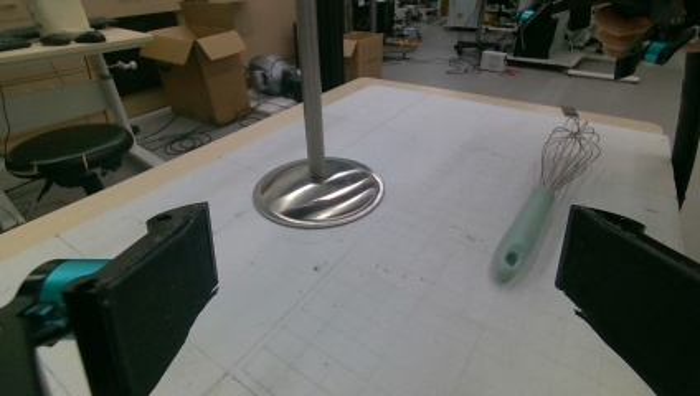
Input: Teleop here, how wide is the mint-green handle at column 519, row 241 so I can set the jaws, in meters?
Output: 0.024 m, roughly.
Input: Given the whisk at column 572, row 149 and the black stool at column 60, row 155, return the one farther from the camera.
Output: That would be the black stool.
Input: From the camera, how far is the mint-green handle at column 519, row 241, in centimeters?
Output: Its depth is about 29.5 cm.
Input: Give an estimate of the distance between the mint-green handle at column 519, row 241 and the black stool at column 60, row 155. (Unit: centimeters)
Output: Around 113.5 cm.
